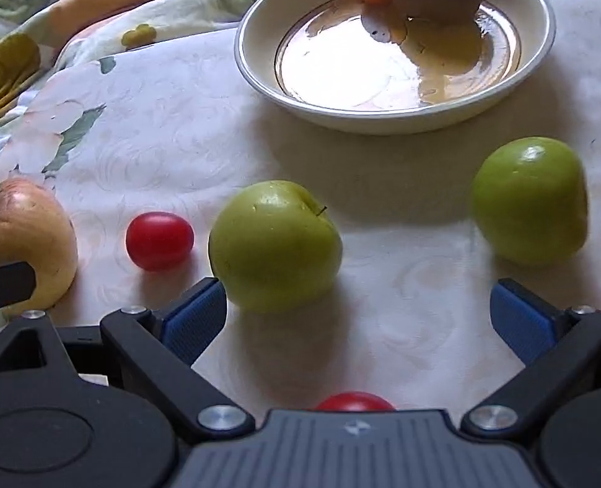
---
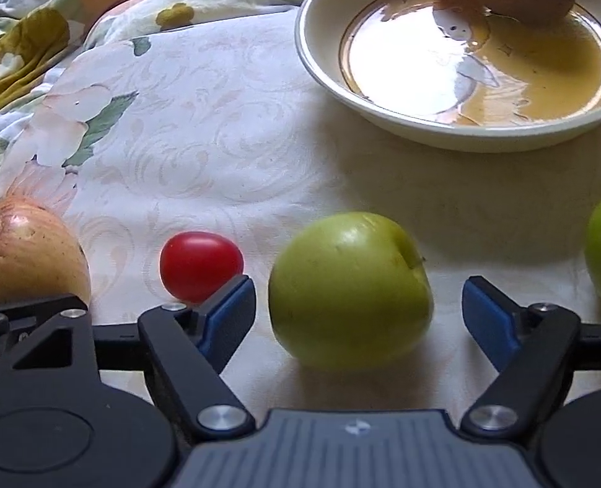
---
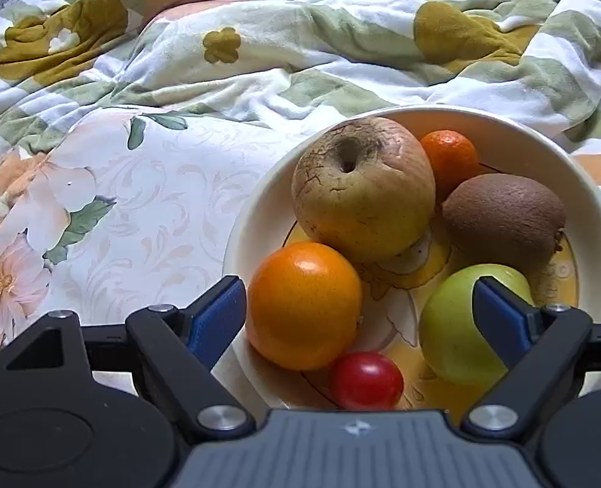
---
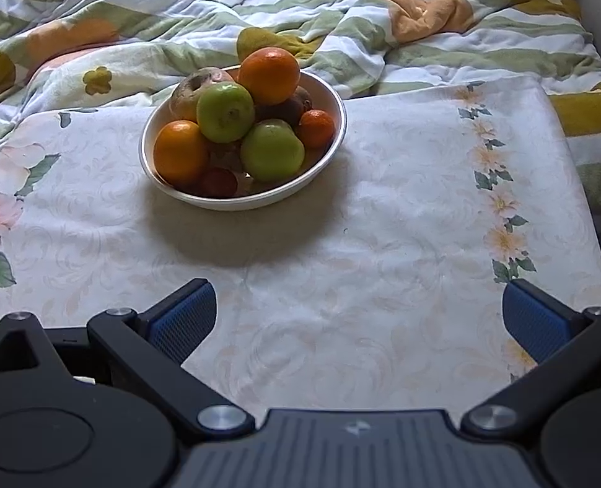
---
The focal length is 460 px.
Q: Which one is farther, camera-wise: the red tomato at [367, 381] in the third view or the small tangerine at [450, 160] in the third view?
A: small tangerine
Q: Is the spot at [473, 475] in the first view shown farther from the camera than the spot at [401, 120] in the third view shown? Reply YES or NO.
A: NO
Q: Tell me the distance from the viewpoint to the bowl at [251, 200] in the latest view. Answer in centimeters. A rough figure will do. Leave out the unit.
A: 36
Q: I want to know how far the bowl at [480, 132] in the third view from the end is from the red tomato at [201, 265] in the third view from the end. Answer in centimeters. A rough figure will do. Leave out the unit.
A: 12
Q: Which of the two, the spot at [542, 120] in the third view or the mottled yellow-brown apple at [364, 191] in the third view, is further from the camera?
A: spot at [542, 120] in the third view
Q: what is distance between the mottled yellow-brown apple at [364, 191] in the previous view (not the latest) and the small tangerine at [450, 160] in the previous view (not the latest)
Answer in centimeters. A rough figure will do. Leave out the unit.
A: 7
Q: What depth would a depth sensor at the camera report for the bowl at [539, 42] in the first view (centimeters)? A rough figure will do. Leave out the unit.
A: 21
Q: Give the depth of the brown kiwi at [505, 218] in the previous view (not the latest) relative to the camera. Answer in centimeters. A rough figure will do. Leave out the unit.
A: 20
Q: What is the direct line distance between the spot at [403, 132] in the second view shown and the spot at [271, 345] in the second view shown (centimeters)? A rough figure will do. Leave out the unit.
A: 10
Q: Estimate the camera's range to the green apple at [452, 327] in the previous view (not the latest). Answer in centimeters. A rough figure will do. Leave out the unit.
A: 17
